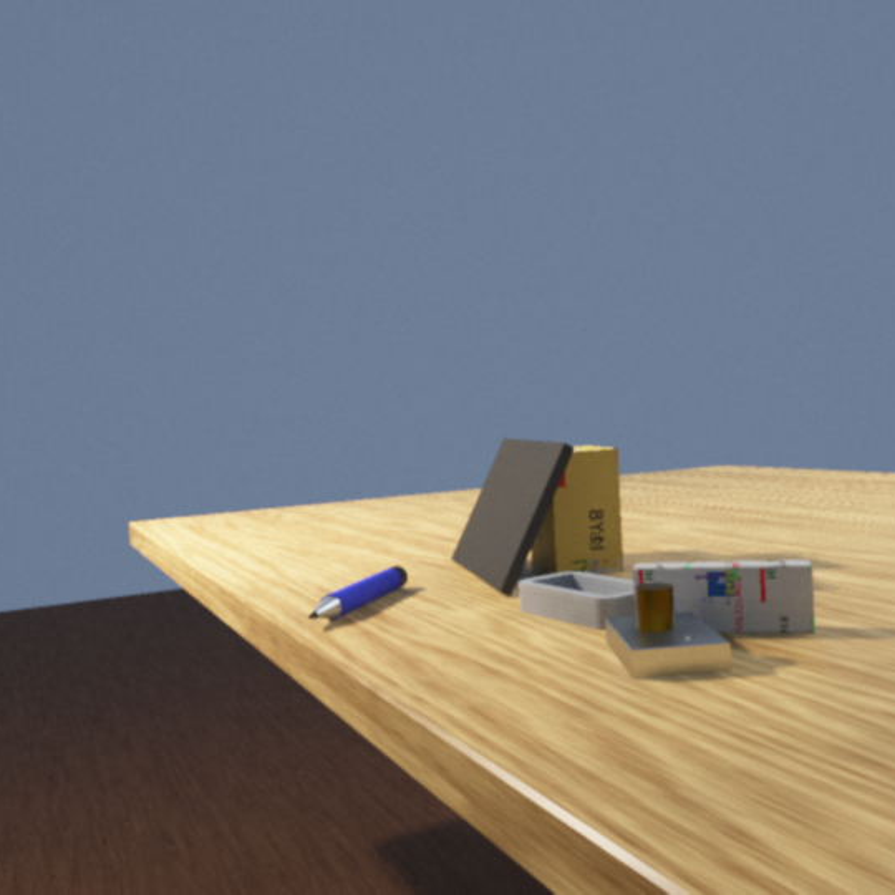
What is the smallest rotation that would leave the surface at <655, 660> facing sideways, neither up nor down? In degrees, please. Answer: 0°.
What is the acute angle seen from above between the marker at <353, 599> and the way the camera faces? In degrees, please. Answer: 20°.
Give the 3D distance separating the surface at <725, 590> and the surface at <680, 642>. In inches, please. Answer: 2.9 inches.
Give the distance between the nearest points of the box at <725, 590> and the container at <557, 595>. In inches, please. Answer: 0.2 inches.
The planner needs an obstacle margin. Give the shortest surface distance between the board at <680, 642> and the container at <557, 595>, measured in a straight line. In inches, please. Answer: 1.1 inches.
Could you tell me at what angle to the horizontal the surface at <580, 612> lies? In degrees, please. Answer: 90°.
